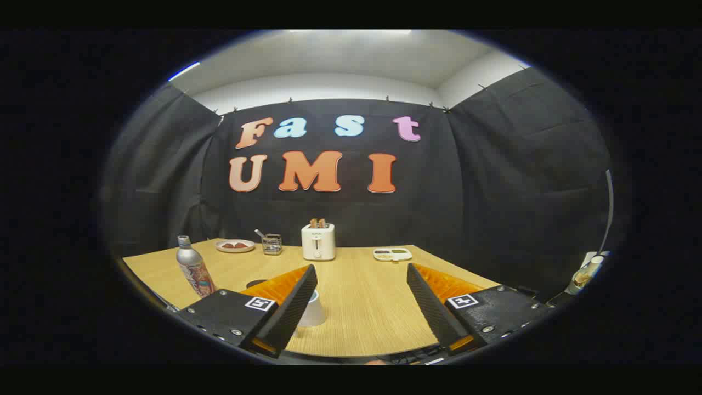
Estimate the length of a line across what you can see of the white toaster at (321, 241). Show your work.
Actual size ≈ 12.6 cm
Edge pixels: (301, 243), (334, 241)
Size in pixels = √((334 − 301)² + (243 − 241)²) = 33 px
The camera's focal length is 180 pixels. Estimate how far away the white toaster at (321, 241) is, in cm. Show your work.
Distance from the camera = focal length × actual size / size in pixels = 180 × 12.6 / 33 = 68.7 cm
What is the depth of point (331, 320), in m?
0.26
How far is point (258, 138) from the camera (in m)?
0.95
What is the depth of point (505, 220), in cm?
67.2
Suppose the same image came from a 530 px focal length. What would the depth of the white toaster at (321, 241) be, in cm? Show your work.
Distance from the camera = focal length × actual size / size in pixels = 530 × 12.6 / 33 = 202.4 cm
